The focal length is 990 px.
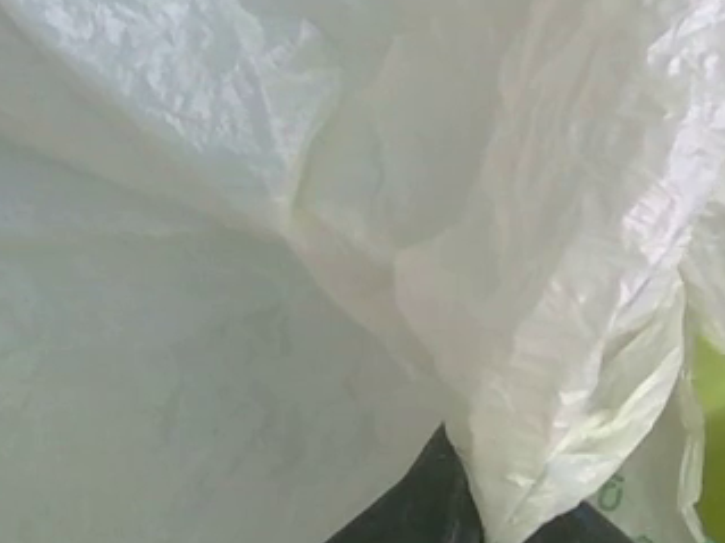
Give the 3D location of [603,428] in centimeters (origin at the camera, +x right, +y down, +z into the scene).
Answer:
(2.5, 1.6, 10.0)

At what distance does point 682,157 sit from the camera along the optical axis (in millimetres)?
102

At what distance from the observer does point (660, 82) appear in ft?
0.341

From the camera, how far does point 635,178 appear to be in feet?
0.334

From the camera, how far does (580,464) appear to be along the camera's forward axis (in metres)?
0.099

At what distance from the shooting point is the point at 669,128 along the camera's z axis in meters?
0.103

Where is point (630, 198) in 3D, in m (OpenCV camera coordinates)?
(0.029, -0.008, 0.101)

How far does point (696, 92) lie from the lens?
0.339ft

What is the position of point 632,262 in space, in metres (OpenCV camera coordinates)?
(0.029, -0.001, 0.101)

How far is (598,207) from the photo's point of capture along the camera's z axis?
102 mm

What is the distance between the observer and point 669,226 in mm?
102

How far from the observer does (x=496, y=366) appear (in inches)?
4.02
